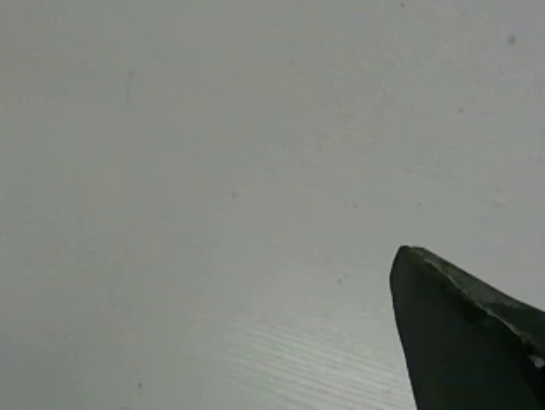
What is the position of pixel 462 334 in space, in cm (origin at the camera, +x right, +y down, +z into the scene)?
(3.0, 2.1, 11.2)

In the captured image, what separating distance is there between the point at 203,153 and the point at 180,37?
0.096 metres

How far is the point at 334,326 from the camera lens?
0.496m

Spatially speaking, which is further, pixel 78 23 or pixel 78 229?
pixel 78 23

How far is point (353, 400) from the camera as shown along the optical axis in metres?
0.487

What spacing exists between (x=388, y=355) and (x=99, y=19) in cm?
33.3

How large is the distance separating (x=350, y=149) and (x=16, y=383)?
11.60 inches

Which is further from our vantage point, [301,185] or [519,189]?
[519,189]

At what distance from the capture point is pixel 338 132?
1.734 feet

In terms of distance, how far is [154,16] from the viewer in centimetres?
52.2

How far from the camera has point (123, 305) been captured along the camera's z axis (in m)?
0.469

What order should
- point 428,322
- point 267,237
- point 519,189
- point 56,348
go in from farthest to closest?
point 519,189 > point 267,237 > point 56,348 > point 428,322

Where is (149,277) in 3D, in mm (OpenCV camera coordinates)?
(-88, 51, 477)

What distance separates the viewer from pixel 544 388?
86 millimetres

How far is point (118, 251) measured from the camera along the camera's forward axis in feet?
1.563

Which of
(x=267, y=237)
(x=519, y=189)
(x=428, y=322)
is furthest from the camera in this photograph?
(x=519, y=189)

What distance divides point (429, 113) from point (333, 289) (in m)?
0.163

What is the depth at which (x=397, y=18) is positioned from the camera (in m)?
0.564

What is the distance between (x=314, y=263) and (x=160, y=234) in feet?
0.377

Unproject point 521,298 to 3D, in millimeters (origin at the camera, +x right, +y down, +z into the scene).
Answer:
(187, 70, 530)

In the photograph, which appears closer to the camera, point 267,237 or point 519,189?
point 267,237

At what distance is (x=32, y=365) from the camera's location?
44.8cm

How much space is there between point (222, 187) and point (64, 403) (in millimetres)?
187
